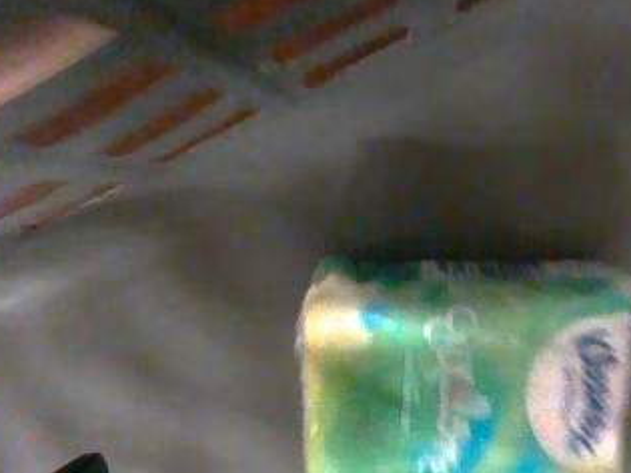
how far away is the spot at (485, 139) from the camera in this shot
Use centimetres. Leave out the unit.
15.2

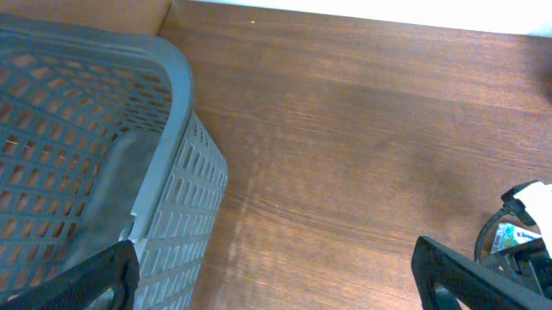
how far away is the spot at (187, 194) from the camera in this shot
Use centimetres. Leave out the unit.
30.9

